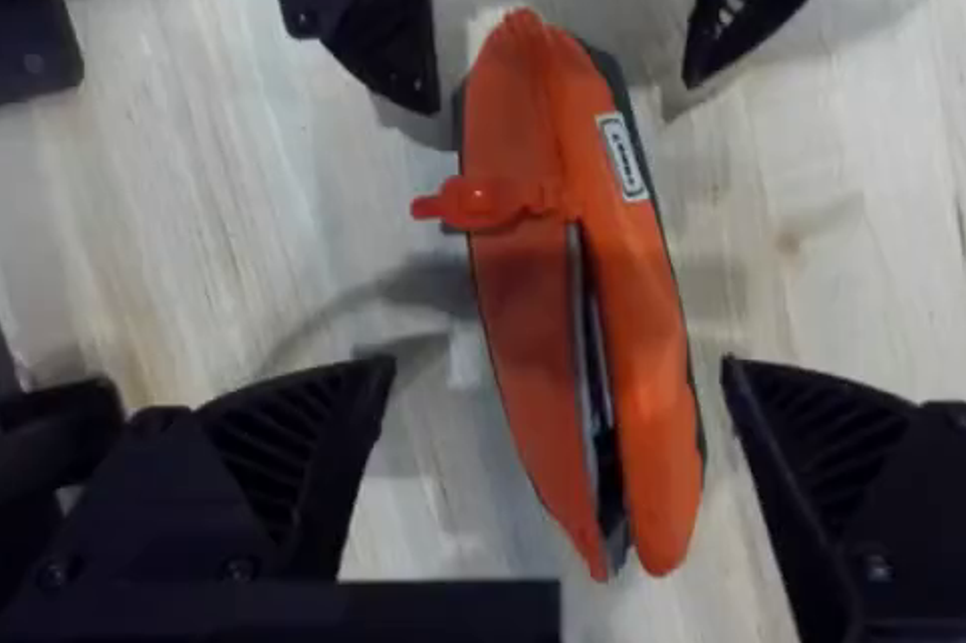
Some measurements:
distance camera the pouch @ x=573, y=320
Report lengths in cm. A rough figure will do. 25 cm
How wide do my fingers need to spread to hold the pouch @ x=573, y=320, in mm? 81 mm
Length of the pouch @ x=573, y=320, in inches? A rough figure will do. 10 in
